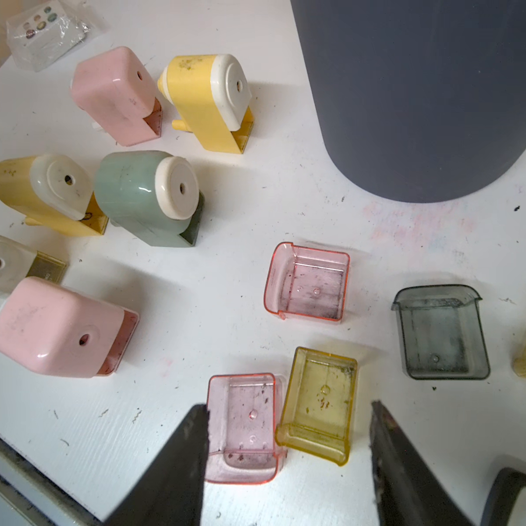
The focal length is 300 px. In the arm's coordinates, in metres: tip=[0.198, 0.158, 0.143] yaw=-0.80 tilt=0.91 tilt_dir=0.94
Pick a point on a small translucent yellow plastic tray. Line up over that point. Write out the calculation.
Small translucent yellow plastic tray: at (318, 400)
Going straight down, the gripper lands at: (330, 413)
Gap right in the picture ≈ -0.008 m
Gap up in the picture ≈ 0.008 m
Picture right, in the arm's axes = (cos(yaw), sin(yaw)) = (cos(-0.80), sin(-0.80)) = (0.697, -0.717)
Picture up, in the arm's axes = (-sin(yaw), cos(yaw)) = (0.717, 0.697)
Move = gap right × picture right + gap up × picture up = -0.008 × (0.697, -0.717) + 0.008 × (0.717, 0.697) = (0.000, 0.011) m
New position = tip + move = (0.198, 0.158) + (0.000, 0.011) = (0.198, 0.169) m
Length of the move = √(0.000² + 0.011²) = 0.011 m
Already lined up (within 0.02 m)? 0.011 < 0.02, so yes
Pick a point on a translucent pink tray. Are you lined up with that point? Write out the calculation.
Translucent pink tray: at (242, 424)
Going straight down, the gripper lands at: (330, 413)
Gap right in the picture ≈ -0.069 m
Gap up in the picture ≈ -0.008 m
Picture right, in the arm's axes = (cos(yaw), sin(yaw)) = (cos(-0.80), sin(-0.80)) = (0.697, -0.717)
Picture up, in the arm's axes = (-sin(yaw), cos(yaw)) = (0.717, 0.697)
Move = gap right × picture right + gap up × picture up = -0.069 × (0.697, -0.717) + (-0.008) × (0.717, 0.697) = (-0.054, 0.044) m
New position = tip + move = (0.198, 0.158) + (-0.054, 0.044) = (0.144, 0.202) m
Length of the move = √((-0.054)² + 0.044²) = 0.070 m
Lined up (within 0.02 m)? 0.070 ≥ 0.02, so no
